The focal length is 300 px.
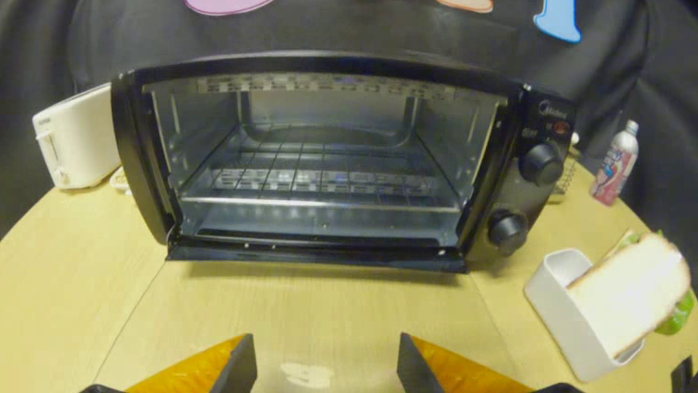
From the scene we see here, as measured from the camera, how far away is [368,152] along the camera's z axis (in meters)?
0.366

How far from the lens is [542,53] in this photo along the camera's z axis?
57.8 centimetres

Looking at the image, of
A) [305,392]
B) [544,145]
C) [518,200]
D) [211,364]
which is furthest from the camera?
[518,200]

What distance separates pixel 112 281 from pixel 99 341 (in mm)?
73

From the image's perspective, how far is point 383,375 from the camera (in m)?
0.171

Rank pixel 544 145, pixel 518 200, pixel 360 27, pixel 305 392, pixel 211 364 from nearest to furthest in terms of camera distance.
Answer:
1. pixel 211 364
2. pixel 305 392
3. pixel 544 145
4. pixel 518 200
5. pixel 360 27

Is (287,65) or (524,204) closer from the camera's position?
(287,65)

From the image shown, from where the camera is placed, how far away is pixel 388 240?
0.792 ft

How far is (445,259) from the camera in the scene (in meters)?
0.239

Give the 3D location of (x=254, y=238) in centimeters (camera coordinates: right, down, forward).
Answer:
(-7.7, 3.8, 23.4)

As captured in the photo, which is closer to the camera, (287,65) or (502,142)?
(287,65)

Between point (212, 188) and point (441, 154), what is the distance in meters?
0.226

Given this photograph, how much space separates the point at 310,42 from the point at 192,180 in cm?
49.8

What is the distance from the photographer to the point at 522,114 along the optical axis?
0.584ft

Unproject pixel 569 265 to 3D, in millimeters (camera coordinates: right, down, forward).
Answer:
(231, 75, 245)

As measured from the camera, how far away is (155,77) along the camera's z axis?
0.492 ft

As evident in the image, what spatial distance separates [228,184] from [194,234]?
6.8cm

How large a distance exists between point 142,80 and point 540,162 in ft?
0.912

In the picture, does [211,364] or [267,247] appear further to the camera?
[267,247]

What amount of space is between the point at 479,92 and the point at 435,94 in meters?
0.029

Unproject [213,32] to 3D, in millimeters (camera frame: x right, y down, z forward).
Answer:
(-292, -429, 531)

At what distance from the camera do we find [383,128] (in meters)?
0.390

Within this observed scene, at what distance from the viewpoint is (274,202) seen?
249mm
